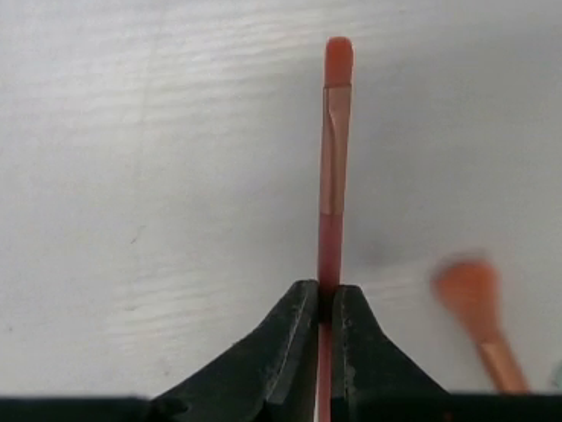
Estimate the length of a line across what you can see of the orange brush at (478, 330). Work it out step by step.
Real size ~ 4.5 cm
Opposite edges: (459, 262), (492, 379)
Size in the image = sqrt((492 - 459)**2 + (379 - 262)**2) = 122 px
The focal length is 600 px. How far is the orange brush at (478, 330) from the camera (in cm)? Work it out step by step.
Distance = focal length * real size / size in the image = 600 * 4.5 / 122 = 22.1 cm
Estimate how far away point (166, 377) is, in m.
0.211
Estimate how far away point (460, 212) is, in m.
0.206
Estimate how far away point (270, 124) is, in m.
0.195
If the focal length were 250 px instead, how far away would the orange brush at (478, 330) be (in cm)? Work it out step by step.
Distance = focal length * real size / size in the image = 250 * 4.5 / 122 = 9.2 cm
